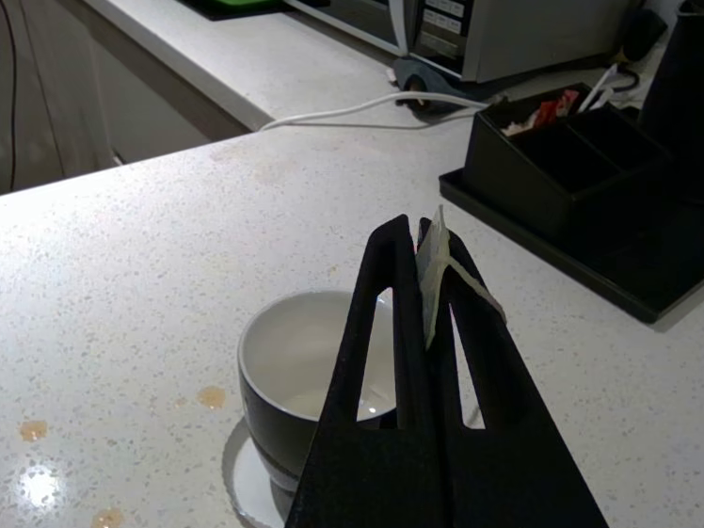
(1) Which is closer to the camera if you compare the pale tea bag at (x=433, y=275) and the cup at (x=290, y=366)? Tell me briefly.
Solution: I'd say the pale tea bag.
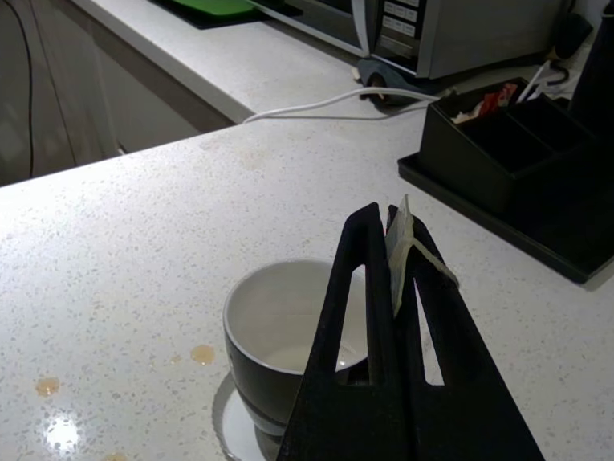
(2) Which is closer to the camera if you compare the surface at (x=388, y=104) and the surface at (x=523, y=323)? Tell me briefly.
Solution: I'd say the surface at (x=523, y=323).
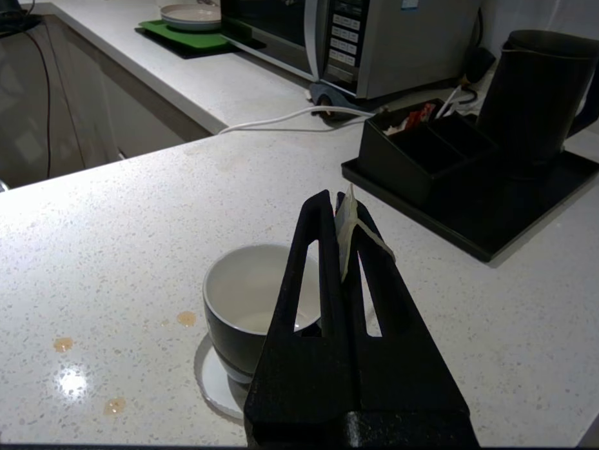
(3) Which is closer to the camera if you compare the black tray at (x=529, y=204) and the small white coaster at (x=213, y=385)? Tell me briefly.
Solution: I'd say the small white coaster.
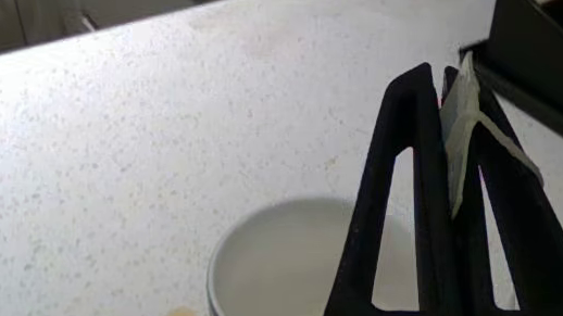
(4) Which is closer to the camera if you compare the surface at (x=346, y=181) and the pale tea bag tag at (x=462, y=125)? Tell me briefly.
Solution: I'd say the pale tea bag tag at (x=462, y=125).
